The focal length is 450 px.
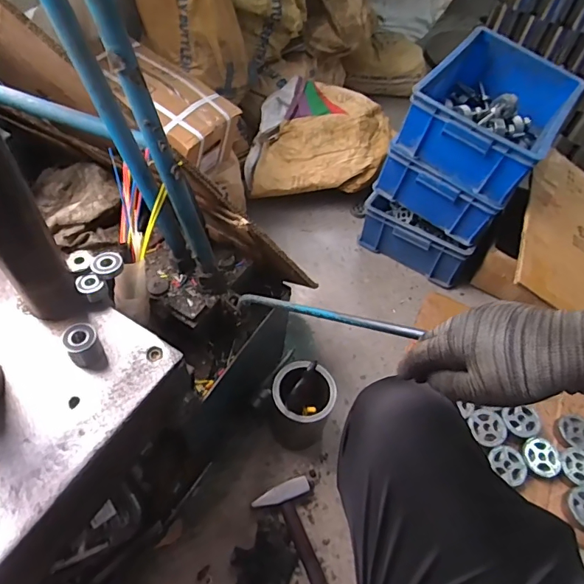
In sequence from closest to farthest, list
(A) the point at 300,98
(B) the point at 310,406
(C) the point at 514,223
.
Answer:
(B) the point at 310,406, (C) the point at 514,223, (A) the point at 300,98

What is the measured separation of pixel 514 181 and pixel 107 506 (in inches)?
39.19

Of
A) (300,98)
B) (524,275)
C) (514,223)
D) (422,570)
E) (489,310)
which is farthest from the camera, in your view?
(300,98)

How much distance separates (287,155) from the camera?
135.7 cm

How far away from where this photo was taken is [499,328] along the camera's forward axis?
0.361 m

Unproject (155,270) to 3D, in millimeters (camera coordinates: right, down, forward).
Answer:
(-227, -35, 757)

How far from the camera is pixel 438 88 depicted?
41.24 inches

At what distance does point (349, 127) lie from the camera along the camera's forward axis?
1351mm

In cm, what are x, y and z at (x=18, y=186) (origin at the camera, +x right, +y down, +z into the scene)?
(-27.2, -10.4, 45.2)

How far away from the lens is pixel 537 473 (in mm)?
940

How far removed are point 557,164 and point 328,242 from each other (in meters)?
0.618

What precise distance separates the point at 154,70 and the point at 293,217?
1.809 feet

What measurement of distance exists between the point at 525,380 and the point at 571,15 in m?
1.500

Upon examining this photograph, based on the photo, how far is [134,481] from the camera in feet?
2.723

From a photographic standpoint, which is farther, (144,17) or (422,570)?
(144,17)

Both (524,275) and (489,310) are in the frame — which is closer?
(489,310)

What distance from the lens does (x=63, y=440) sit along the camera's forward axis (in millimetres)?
502

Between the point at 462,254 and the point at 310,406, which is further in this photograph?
the point at 462,254

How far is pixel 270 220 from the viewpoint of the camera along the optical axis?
139.1 centimetres

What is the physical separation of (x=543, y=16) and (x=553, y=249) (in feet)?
2.779

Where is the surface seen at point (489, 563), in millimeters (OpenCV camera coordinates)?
(204, 280, 468)

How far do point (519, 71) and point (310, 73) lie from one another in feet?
2.043

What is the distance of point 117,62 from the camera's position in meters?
0.448
